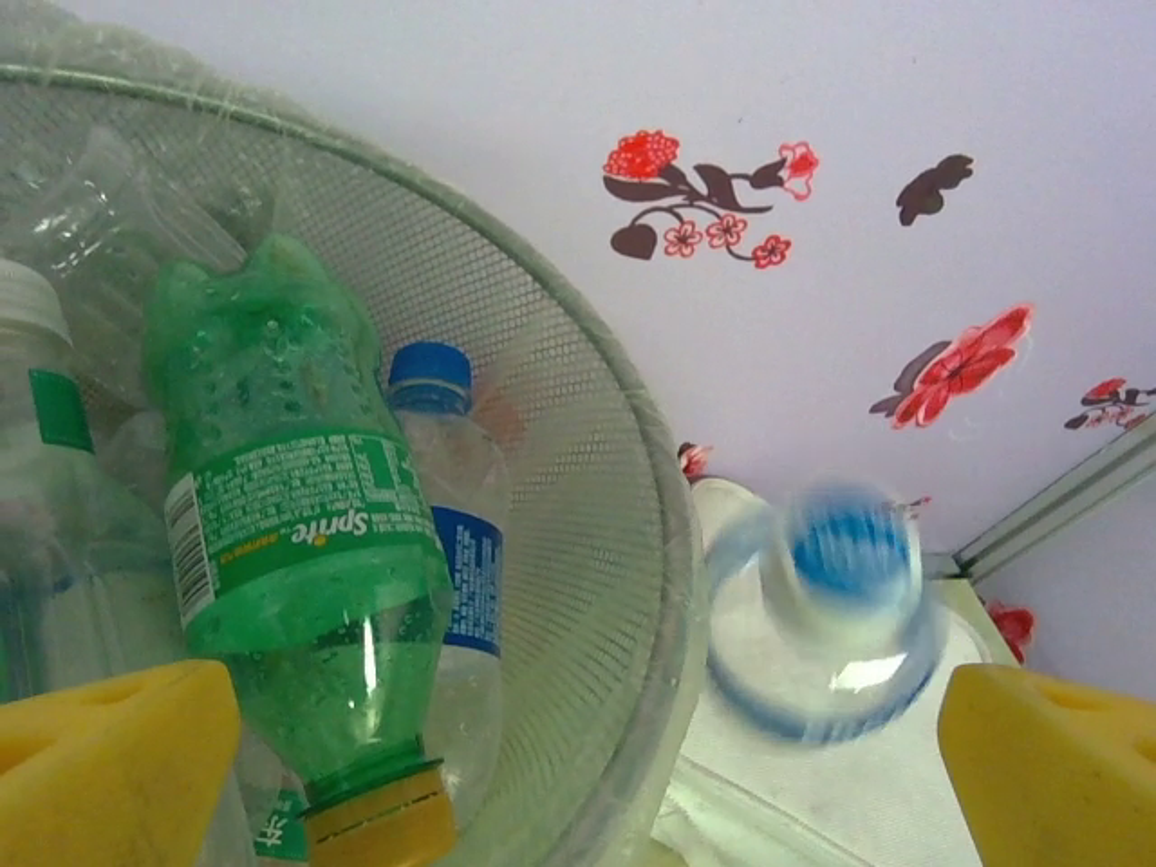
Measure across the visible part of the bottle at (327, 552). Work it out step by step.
Physical size ≈ 5.6 cm
Edge pixels: (177, 585), (435, 530)
Size in pixels = √((435 − 177)² + (585 − 530)²) = 264 px
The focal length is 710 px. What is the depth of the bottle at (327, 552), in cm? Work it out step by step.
Depth = focal length × physical size ÷ size in pixels = 710 × 5.6 ÷ 264 = 15.1 cm
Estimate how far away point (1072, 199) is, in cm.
39.2
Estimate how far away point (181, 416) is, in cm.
17.0
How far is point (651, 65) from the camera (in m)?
0.280
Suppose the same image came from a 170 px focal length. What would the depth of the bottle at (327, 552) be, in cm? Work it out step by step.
Depth = focal length × physical size ÷ size in pixels = 170 × 5.6 ÷ 264 = 3.6 cm
